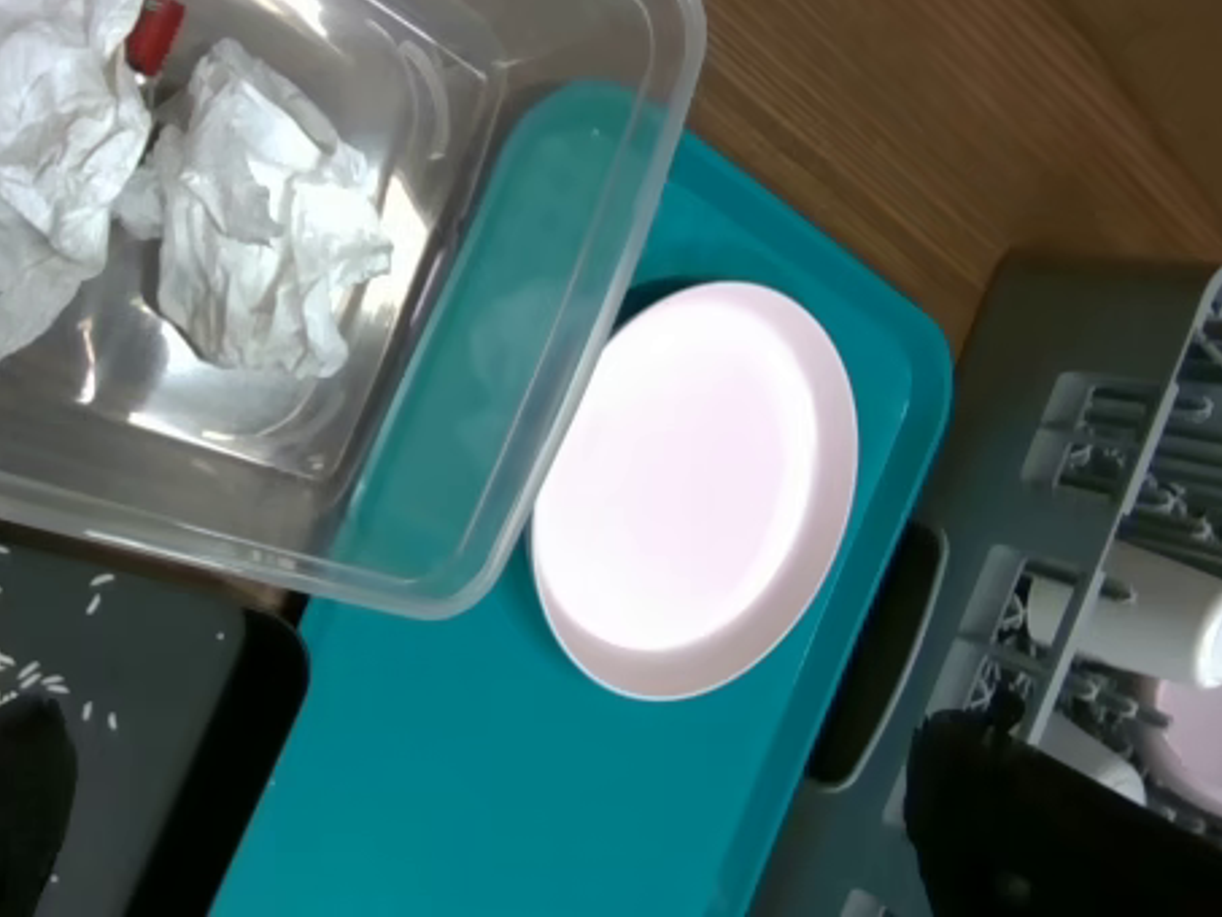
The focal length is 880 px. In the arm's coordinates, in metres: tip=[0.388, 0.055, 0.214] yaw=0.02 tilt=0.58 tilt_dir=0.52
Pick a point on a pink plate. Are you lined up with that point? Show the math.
Pink plate: at (691, 513)
Where the gripper would land: (150, 419)
Error right in the picture: about 0.236 m
Error up in the picture: about -0.064 m
Picture right, in the arm's axes = (cos(yaw), sin(yaw)) = (cos(0.02), sin(0.02)) = (1.000, 0.020)
Picture up, in the arm's axes = (-sin(yaw), cos(yaw)) = (-0.020, 1.000)
Move = error right * picture right + error up * picture up = 0.236 * (1.000, 0.020) + (-0.064) * (-0.020, 1.000) = (0.237, -0.059) m
Goal = tip + move = (0.388, 0.055) + (0.237, -0.059) = (0.625, -0.004) m
Length of the move = sqrt(0.237^2 + (-0.059)^2) = 0.244 m
Lined up (within 0.02 m)? 0.244 >= 0.02, so no
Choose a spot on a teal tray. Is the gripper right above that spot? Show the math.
Teal tray: at (486, 791)
Where the gripper would land: (150, 419)
Error right in the picture: about 0.128 m
Error up in the picture: about -0.175 m
Picture right, in the arm's axes = (cos(yaw), sin(yaw)) = (cos(0.02), sin(0.02)) = (1.000, 0.020)
Picture up, in the arm's axes = (-sin(yaw), cos(yaw)) = (-0.020, 1.000)
Move = error right * picture right + error up * picture up = 0.128 * (1.000, 0.020) + (-0.175) * (-0.020, 1.000) = (0.132, -0.172) m
Goal = tip + move = (0.388, 0.055) + (0.132, -0.172) = (0.520, -0.117) m
Length of the move = sqrt(0.132^2 + (-0.172)^2) = 0.217 m
Lined up (within 0.02 m)? 0.217 >= 0.02, so no
